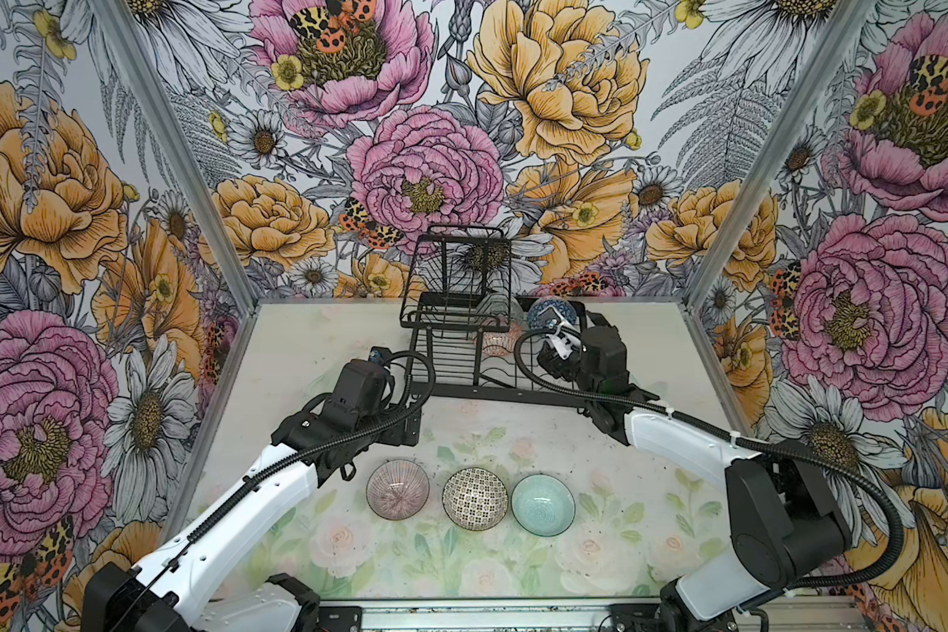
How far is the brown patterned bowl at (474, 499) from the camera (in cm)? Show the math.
Opposite edges: (441, 499), (507, 499)
Actual size ≈ 12.2 cm
Size in pixels = 507 - 441 = 66 px
Focal length ≈ 470 px
Depth = focal length · actual size / size in pixels = 470 · 12.2 / 66 = 86.9 cm
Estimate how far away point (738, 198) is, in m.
1.042
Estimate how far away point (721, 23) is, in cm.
79.8
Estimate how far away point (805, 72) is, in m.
0.842
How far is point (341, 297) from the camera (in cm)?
127.8
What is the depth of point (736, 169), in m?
0.997
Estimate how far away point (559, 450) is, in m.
0.975
